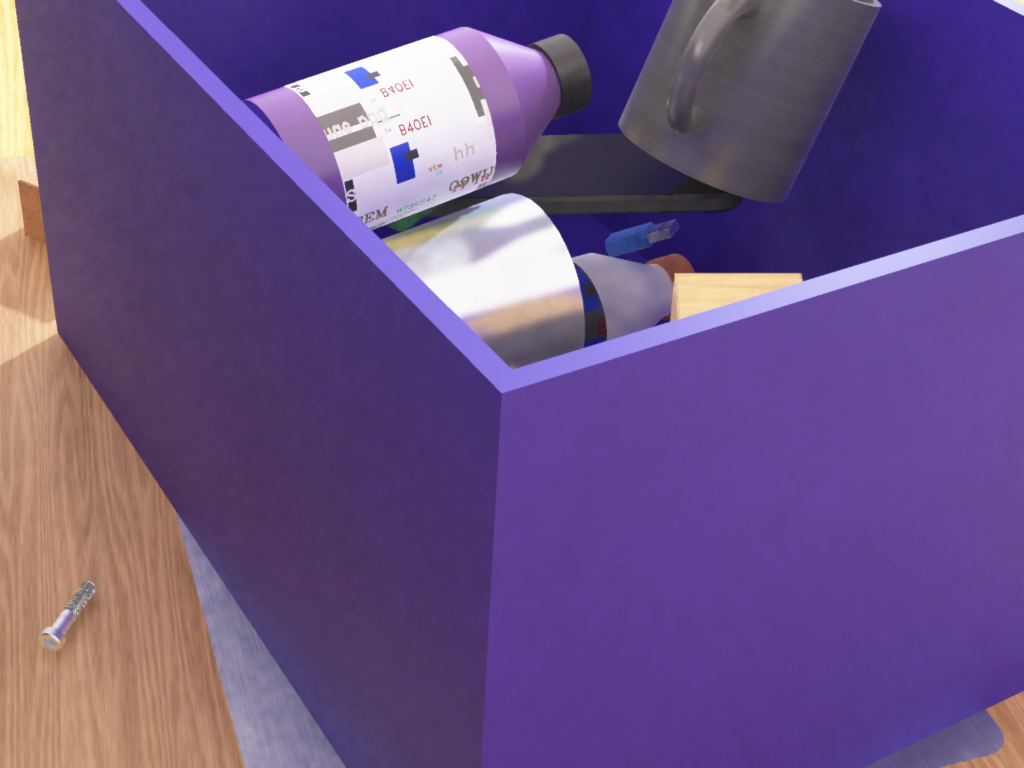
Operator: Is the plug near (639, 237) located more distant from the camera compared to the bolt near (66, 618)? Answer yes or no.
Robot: yes
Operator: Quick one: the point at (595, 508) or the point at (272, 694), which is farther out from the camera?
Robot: the point at (272, 694)
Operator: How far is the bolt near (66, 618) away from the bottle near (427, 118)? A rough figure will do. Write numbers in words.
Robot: twenty-three centimetres
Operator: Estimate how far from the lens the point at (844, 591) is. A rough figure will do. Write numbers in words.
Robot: fifty-three centimetres
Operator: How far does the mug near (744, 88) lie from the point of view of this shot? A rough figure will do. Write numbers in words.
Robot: sixty-three centimetres
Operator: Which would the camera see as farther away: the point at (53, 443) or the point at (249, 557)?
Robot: the point at (53, 443)
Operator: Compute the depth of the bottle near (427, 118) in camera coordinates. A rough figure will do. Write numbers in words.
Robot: fifty-nine centimetres
